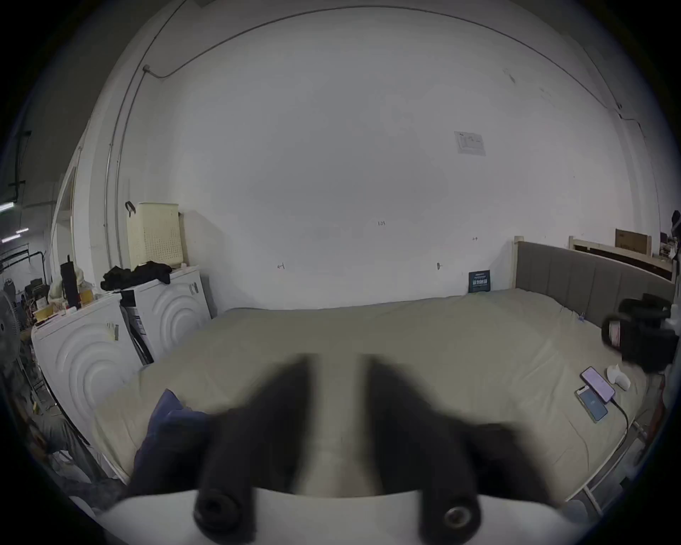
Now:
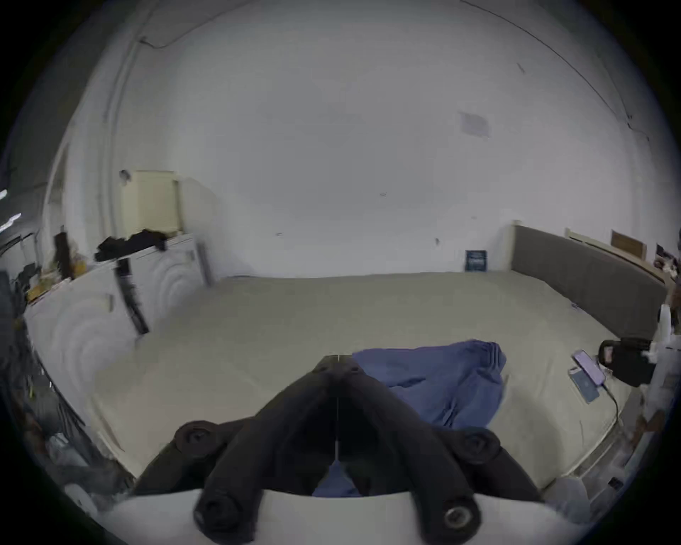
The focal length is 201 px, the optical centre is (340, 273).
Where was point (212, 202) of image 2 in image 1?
[214, 235]
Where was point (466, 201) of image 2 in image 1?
[465, 221]
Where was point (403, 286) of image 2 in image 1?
[404, 315]
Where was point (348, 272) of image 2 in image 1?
[349, 302]
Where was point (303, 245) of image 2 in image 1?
[303, 276]
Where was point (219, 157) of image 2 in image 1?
[219, 190]
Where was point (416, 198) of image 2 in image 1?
[413, 223]
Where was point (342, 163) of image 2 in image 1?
[337, 193]
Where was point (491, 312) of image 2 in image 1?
[495, 337]
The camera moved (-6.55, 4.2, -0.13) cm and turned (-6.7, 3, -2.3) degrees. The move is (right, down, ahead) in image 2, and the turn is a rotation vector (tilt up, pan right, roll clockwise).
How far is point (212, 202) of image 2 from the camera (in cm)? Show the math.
Match in image 1: (214, 235)
Lens distortion: too large to triangulate
Depth ≈ 119.6 cm
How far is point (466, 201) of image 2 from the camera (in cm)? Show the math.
Match in image 1: (465, 221)
Lens distortion: too large to triangulate
Depth ≈ 106.1 cm
